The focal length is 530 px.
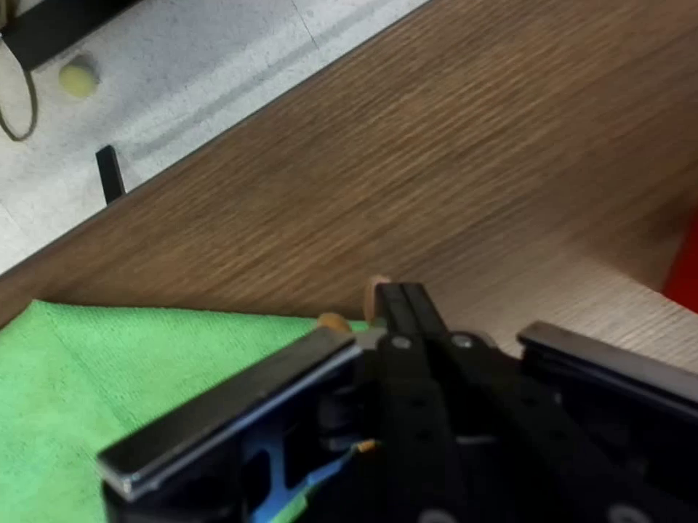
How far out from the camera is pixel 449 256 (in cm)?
30.2

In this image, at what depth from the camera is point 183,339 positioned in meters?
0.29

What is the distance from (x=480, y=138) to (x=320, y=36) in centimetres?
73.5

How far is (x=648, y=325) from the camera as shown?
0.33 meters

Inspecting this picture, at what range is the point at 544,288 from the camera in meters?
0.32

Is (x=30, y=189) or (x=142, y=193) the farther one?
(x=30, y=189)

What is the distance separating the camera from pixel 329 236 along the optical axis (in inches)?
11.31

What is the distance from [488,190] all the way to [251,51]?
752 mm

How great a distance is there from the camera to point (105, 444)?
305 millimetres

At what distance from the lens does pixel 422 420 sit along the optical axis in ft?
0.30

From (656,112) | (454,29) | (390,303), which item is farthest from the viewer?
(656,112)

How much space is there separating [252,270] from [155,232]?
0.05m

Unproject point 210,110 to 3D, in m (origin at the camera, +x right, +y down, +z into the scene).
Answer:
(-0.250, -0.272, 0.947)

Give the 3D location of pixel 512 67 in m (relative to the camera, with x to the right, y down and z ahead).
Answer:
(0.081, -0.097, 0.273)

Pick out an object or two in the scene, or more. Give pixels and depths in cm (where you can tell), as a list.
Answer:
- toy [331, 321]
- green cloth [30, 414]: 29.1 cm

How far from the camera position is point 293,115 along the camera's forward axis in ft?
0.86

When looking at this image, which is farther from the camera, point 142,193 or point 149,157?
point 149,157

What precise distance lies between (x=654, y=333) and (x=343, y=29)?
769 mm
